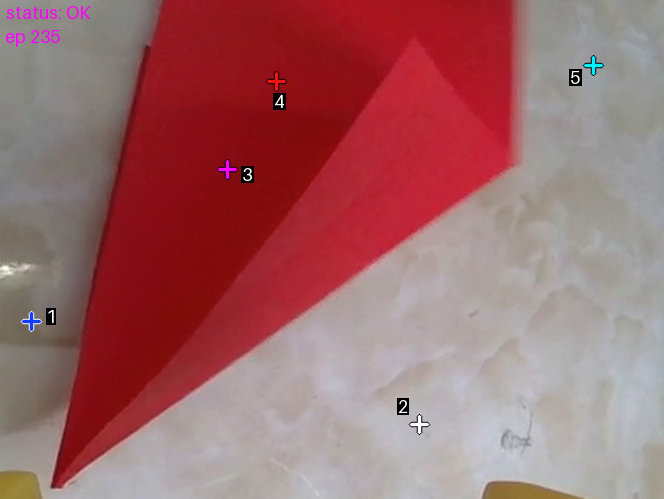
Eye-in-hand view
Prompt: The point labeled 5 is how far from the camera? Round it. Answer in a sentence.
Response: The point labeled 5 has a depth from the camera of 24 cm.

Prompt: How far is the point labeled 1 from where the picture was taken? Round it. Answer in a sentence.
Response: The z-distance from the camera to the point labeled 1 is 12 cm.

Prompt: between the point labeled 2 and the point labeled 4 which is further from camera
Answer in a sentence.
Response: Of the pair the point labeled 2 and the point labeled 4, the one farther out is the point labeled 2.

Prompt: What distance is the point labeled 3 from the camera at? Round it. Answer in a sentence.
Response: The estimated depth of the point labeled 3 from the camera is 15 cm.

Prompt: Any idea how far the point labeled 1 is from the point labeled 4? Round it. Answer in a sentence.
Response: Taking depth into account, the point labeled 1 and the point labeled 4 are 8 cm apart.

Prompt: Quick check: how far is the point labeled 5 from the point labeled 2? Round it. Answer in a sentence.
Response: Going straight from the point labeled 5 to the point labeled 2 covers 14 cm.

